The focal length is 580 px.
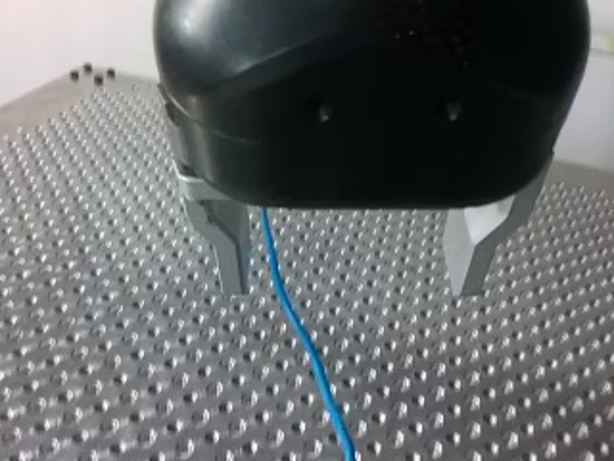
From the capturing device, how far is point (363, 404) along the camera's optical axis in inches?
12.85

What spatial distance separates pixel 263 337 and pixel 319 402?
0.060 m

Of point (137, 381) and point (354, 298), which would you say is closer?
point (137, 381)

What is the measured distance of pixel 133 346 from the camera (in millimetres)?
338

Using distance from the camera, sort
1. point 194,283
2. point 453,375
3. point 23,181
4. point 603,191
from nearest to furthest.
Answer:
point 453,375 → point 194,283 → point 23,181 → point 603,191

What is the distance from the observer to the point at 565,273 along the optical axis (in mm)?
456

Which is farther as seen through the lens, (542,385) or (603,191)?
(603,191)

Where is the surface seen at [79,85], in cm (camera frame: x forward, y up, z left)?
(67.1, 16.5, 25.9)

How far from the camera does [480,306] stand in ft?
1.337

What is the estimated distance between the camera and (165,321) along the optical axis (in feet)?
1.178

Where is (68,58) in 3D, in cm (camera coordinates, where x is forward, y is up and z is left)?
(117.4, 34.1, 47.5)

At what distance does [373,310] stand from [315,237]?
9.2 cm

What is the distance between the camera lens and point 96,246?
41.6cm

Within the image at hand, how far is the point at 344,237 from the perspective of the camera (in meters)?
0.466

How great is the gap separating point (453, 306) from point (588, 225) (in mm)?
201

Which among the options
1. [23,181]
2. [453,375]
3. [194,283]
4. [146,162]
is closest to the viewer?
[453,375]

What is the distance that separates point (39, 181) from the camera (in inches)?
18.98

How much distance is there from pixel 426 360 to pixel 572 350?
103mm

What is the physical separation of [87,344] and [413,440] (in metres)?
0.190

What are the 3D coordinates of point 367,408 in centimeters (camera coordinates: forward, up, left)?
(31.9, -9.8, -3.3)

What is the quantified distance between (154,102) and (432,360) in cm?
44.2

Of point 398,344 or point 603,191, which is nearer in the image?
point 398,344

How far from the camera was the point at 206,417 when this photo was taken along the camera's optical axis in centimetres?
30.2
